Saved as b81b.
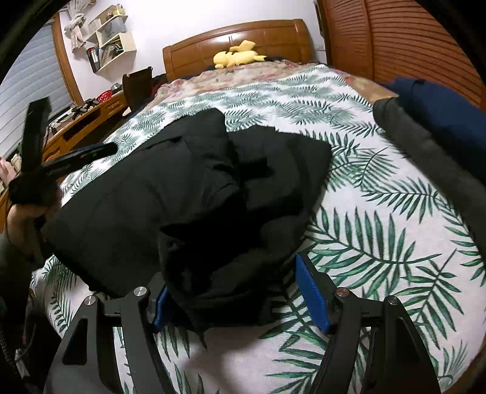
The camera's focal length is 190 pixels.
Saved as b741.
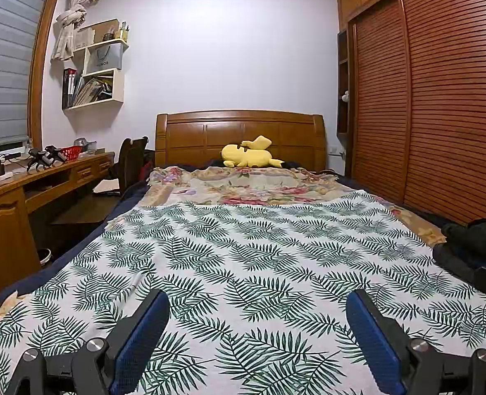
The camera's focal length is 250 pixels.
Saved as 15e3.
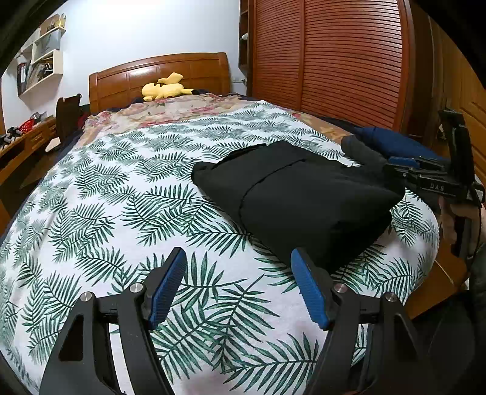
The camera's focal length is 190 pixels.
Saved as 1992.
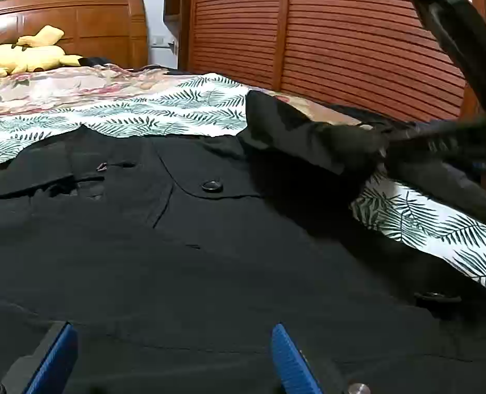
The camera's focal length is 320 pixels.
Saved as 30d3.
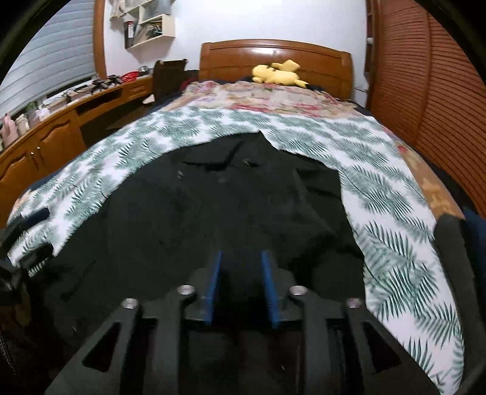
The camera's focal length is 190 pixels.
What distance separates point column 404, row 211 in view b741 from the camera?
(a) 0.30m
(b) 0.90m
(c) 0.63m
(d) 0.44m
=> b
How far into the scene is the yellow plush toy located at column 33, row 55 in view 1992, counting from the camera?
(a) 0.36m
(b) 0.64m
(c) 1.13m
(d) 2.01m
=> c
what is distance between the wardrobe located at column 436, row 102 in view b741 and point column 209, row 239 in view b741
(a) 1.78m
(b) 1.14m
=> b
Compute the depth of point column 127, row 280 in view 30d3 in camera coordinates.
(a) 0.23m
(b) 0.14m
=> b
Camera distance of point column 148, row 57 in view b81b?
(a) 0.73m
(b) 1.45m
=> b
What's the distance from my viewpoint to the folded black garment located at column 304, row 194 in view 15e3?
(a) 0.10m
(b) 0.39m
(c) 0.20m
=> c
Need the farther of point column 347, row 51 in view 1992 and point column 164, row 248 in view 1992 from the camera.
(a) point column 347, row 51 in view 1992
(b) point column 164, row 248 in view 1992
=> a
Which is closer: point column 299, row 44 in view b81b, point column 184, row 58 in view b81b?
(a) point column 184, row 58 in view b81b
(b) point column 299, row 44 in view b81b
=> b
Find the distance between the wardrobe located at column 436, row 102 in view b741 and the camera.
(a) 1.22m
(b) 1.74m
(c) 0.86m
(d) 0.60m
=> c
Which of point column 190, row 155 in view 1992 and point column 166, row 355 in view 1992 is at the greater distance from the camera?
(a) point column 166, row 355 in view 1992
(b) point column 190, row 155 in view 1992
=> b
